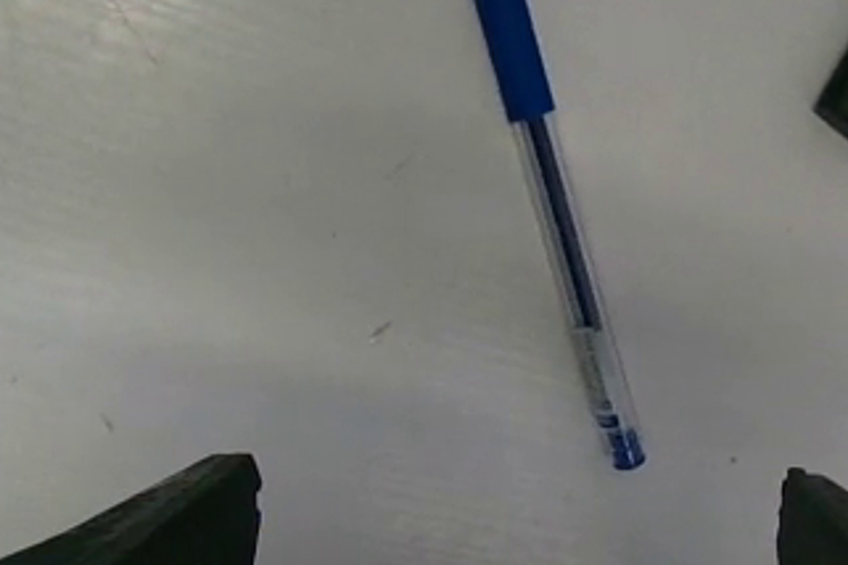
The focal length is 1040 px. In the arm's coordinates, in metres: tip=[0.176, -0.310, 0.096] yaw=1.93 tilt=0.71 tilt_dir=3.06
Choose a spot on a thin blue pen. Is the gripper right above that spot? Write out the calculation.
Thin blue pen: at (503, 6)
Spot straight below the gripper: (397, 360)
Gap right in the image ≈ 0.022 m
Gap up in the image ≈ 0.073 m
Image right, in the arm's axes = (cos(yaw), sin(yaw)) = (cos(1.93), sin(1.93)) = (-0.352, 0.936)
Image up, in the arm's axes = (-sin(yaw), cos(yaw)) = (-0.936, -0.352)
Move = gap right × image right + gap up × image up = 0.022 × (-0.352, 0.936) + 0.073 × (-0.936, -0.352) = (-0.076, -0.005) m
New position = tip + move = (0.176, -0.310) + (-0.076, -0.005) = (0.100, -0.315) m
Length of the move = √((-0.076)² + (-0.005)²) = 0.076 m
Lined up (within 0.02 m)? 0.076 ≥ 0.02, so no
